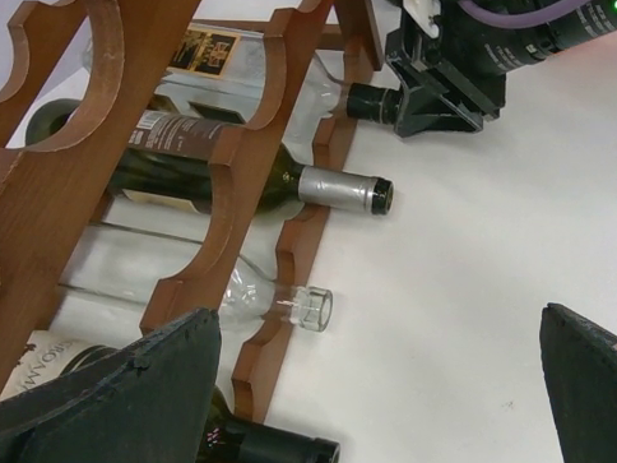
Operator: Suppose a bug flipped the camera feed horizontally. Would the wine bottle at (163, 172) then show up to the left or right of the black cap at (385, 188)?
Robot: right
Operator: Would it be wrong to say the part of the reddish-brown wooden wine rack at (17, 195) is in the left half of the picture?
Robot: no
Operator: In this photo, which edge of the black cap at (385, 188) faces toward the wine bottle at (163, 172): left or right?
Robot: left
